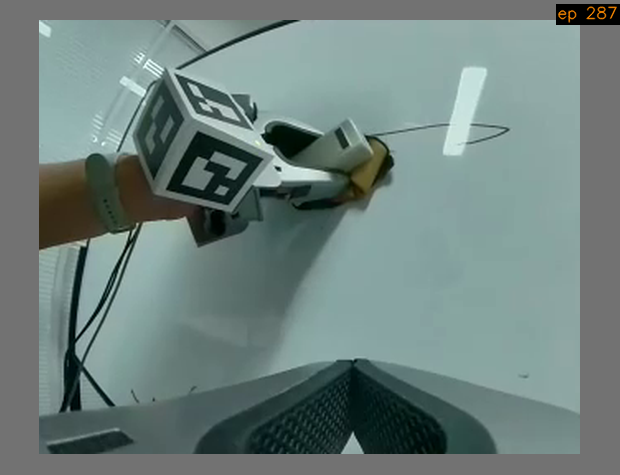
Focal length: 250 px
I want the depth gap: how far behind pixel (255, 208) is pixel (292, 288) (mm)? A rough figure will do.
46
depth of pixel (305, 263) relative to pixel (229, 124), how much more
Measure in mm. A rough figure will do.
127
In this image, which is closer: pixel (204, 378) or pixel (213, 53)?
pixel (204, 378)
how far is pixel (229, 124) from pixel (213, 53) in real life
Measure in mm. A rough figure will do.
630
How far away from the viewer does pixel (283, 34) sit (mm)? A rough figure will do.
456
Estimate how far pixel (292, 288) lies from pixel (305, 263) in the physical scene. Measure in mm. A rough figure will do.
32
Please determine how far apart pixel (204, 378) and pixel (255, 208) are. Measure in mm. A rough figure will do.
258
